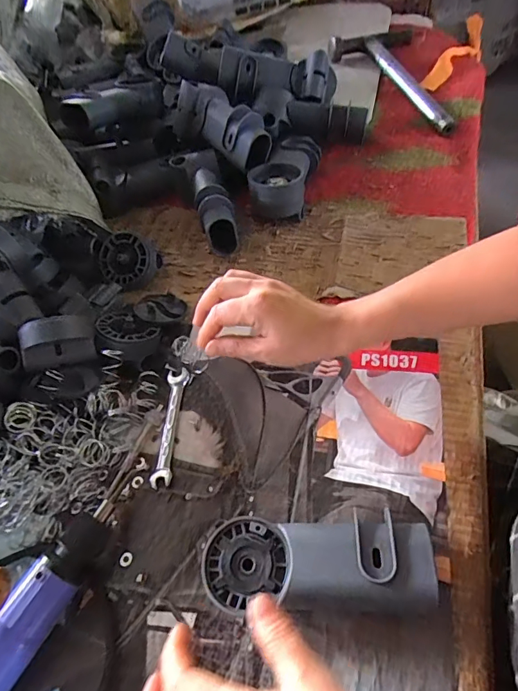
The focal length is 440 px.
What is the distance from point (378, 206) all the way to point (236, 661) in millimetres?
489

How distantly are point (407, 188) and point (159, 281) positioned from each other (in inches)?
13.23

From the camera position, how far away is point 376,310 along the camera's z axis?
36.0 centimetres

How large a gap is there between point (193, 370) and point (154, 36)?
2.031ft

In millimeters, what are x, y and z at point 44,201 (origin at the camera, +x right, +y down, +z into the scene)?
(-234, -156, 481)

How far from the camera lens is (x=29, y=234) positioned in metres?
0.49

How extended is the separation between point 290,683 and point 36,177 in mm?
532

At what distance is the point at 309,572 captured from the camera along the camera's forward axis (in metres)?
0.30

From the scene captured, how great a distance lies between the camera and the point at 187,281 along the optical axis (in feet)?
1.71

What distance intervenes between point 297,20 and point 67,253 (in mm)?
634

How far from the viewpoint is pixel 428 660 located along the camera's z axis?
0.966 ft

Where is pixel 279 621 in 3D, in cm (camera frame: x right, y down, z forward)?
(1.2, 16.5, 26.5)

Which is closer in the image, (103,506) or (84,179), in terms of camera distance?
(103,506)

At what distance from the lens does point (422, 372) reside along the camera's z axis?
16.26 inches

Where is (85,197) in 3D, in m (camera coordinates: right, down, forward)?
(-0.210, -0.179, 0.536)

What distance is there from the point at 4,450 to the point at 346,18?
921mm

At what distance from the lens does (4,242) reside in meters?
0.44

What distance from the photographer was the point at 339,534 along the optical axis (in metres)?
0.31

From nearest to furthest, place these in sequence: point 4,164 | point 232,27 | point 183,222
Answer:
point 4,164 < point 183,222 < point 232,27

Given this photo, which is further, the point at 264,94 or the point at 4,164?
the point at 264,94

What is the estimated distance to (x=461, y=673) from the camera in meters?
0.29

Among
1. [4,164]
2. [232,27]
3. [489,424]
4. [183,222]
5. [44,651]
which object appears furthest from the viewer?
[489,424]

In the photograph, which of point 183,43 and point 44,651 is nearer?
point 44,651
